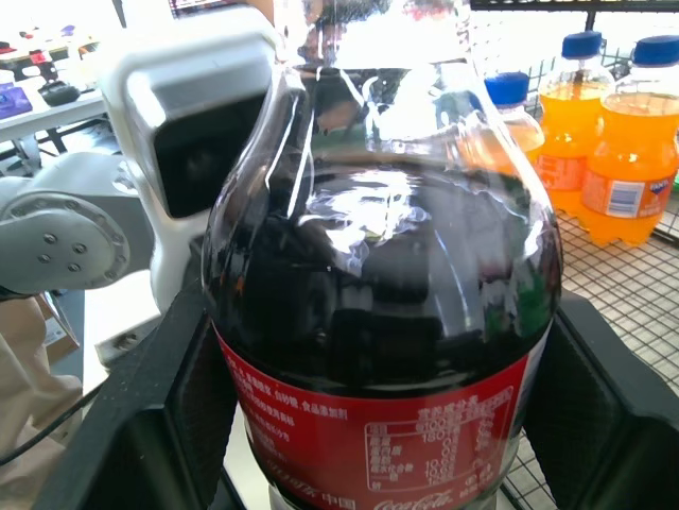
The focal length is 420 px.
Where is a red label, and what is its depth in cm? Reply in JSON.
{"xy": [422, 452], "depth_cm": 5.9}
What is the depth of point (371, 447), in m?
0.059
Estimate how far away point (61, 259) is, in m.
0.197
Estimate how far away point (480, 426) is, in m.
0.060
